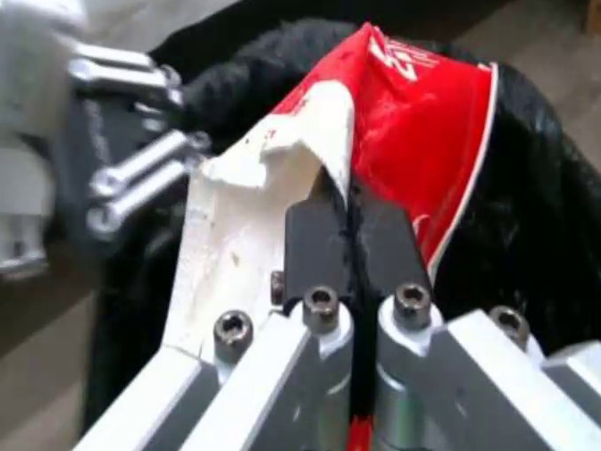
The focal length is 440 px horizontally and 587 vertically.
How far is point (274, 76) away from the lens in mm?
203

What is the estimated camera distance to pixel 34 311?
0.810 m

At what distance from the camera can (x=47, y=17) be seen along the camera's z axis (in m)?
0.149

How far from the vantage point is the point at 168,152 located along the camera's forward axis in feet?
0.655

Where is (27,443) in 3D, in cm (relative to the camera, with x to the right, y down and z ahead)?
(-39.2, 23.4, 63.2)

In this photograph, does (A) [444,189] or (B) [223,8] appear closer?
(A) [444,189]

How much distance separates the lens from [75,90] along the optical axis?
191mm

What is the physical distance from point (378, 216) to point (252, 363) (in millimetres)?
55

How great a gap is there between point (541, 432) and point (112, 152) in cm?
17.8

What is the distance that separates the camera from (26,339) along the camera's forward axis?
2.513ft

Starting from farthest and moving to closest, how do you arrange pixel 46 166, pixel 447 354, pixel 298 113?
1. pixel 46 166
2. pixel 298 113
3. pixel 447 354

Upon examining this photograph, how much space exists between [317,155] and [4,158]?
126 millimetres

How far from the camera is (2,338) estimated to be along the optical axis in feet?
2.568

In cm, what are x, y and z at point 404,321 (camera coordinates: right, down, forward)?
(2.2, 1.5, 9.1)

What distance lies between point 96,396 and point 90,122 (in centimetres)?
10.9

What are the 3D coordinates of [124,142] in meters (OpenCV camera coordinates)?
(-0.079, -0.028, 0.194)

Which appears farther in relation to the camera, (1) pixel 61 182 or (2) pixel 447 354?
(1) pixel 61 182

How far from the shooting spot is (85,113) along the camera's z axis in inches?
7.51

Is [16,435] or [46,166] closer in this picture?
[46,166]

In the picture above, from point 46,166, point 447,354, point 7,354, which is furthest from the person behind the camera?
point 7,354

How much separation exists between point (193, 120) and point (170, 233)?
0.145ft

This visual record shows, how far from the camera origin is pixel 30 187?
17.4 cm
